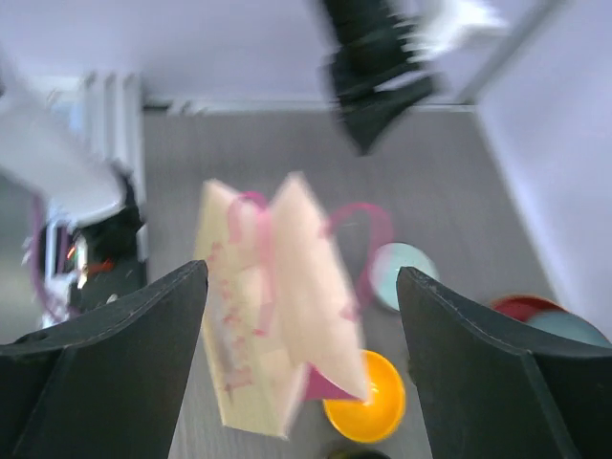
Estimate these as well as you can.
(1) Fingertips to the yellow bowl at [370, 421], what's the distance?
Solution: 43.4 cm
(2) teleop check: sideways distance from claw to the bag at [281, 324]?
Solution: 1.8 cm to the left
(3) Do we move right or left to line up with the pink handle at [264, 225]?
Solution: Left
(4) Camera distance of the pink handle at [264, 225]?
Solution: 30.3 cm
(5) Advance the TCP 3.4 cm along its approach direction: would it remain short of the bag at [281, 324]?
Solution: Yes
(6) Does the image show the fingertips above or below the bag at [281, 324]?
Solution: Above
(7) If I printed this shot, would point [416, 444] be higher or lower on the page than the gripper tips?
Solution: Lower
